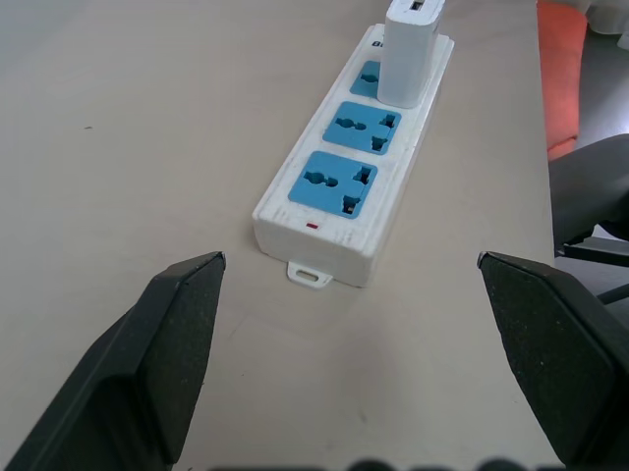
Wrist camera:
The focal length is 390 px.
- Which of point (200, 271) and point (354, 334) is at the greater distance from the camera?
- point (354, 334)
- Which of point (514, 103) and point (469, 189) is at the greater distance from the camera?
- point (514, 103)
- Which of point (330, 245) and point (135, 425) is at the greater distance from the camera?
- point (330, 245)
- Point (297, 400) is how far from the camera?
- about 15.8 centimeters
